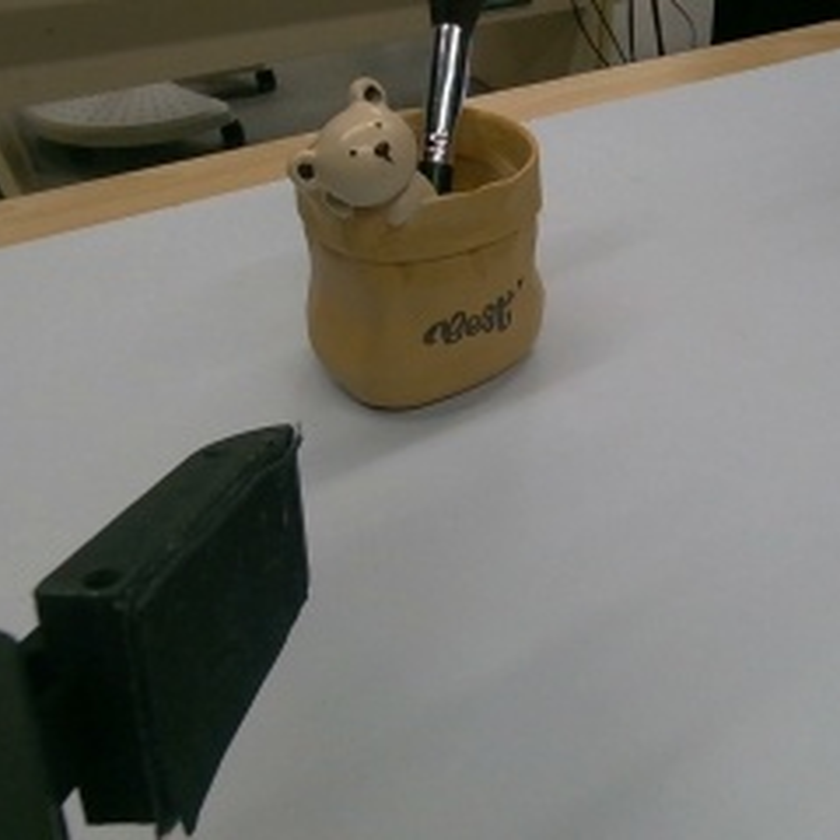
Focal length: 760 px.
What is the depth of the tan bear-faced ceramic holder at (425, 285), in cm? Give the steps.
True size ≈ 7.1 cm
Edges: (314, 270), (534, 250)
Apparent size = √((534 - 314)² + (270 - 250)²) = 221 px
Distance from the camera = focal length × true size / apparent size = 760 × 7.1 / 221 = 24.4 cm
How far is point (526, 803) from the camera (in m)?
0.173
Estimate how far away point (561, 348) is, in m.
0.295
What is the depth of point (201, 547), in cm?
7.1
